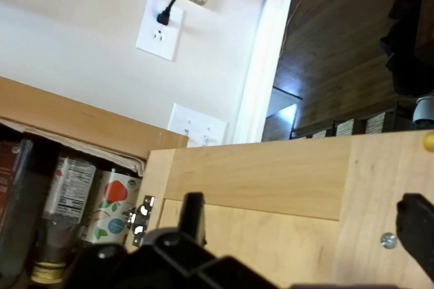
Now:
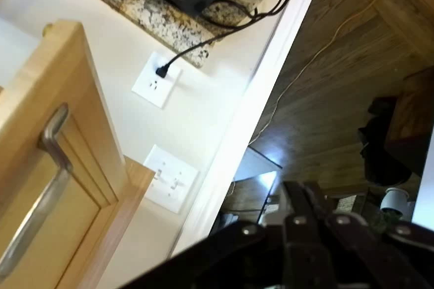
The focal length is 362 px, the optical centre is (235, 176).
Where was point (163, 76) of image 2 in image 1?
[166, 22]
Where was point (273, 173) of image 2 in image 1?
[294, 106]
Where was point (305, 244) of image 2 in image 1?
on the gripper
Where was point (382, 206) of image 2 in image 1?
[414, 118]
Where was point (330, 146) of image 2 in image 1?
[350, 65]
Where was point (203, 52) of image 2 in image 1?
out of view
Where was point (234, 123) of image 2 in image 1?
[254, 61]
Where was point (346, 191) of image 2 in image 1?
[374, 110]
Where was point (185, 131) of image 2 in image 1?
[203, 82]
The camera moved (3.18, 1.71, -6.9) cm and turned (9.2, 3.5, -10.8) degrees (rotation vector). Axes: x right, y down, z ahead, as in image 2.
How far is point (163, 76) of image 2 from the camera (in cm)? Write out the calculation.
In image 1: (166, 22)
Lens distortion: small
Without the rotation = (166, 22) rotated by (-9.2, -3.5, 10.8) degrees = (171, 74)
Shift in x = 171 - 163 = 8 px, too small to triangulate
Depth ~ 89.4 cm
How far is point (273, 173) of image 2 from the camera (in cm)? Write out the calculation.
In image 1: (294, 106)
Lens distortion: small
Without the rotation = (294, 106) rotated by (-9.2, -3.5, 10.8) degrees = (277, 175)
Shift in x = 277 - 273 = 4 px, too small to triangulate
Depth ~ 430.2 cm
